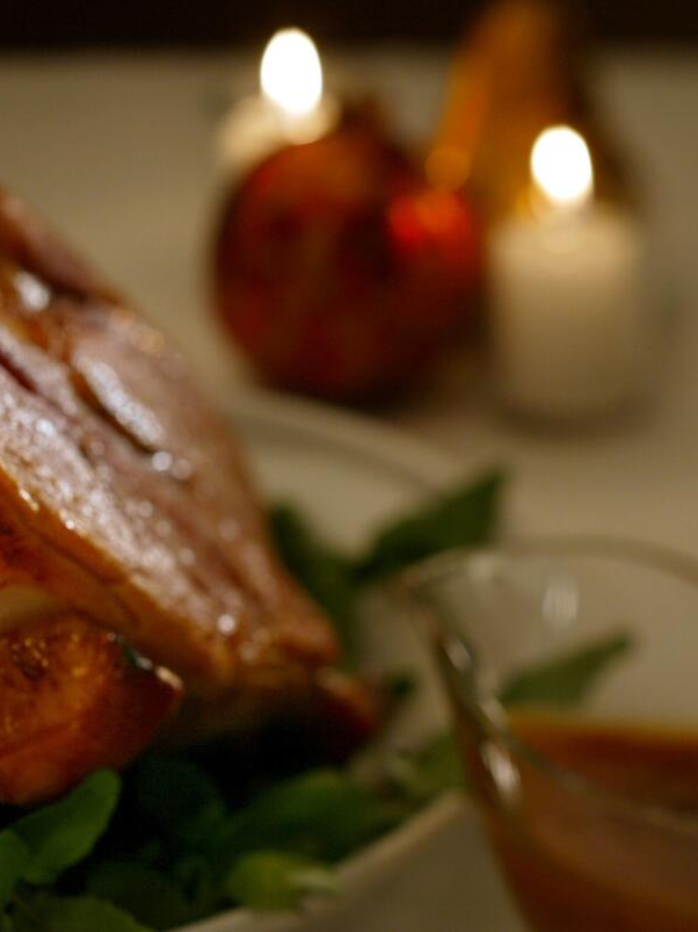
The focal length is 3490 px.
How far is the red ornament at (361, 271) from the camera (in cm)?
107.9
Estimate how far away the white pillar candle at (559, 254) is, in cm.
109.8
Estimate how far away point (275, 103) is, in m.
1.176
